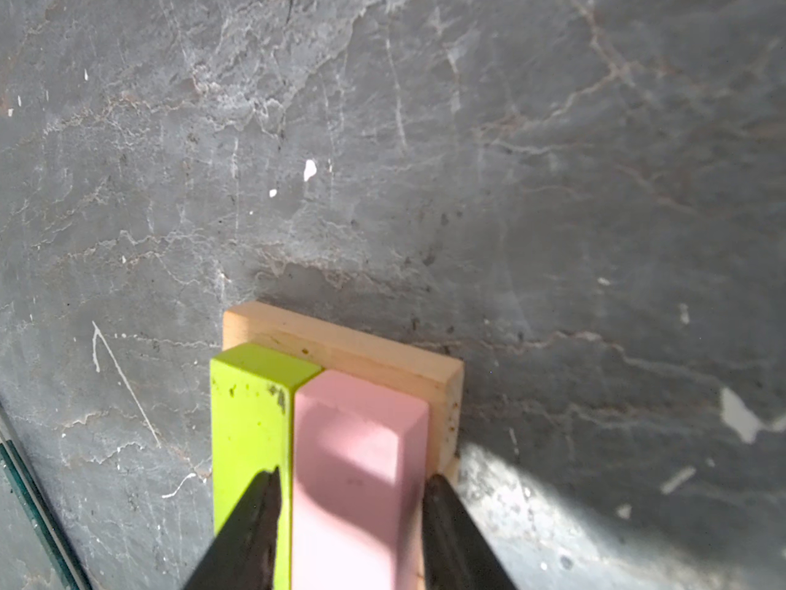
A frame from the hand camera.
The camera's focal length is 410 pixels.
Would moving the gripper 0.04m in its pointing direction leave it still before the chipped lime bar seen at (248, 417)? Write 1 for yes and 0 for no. 0
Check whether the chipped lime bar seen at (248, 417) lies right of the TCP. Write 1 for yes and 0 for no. 0
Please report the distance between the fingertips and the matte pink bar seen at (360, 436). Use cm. It measures 1.5cm.
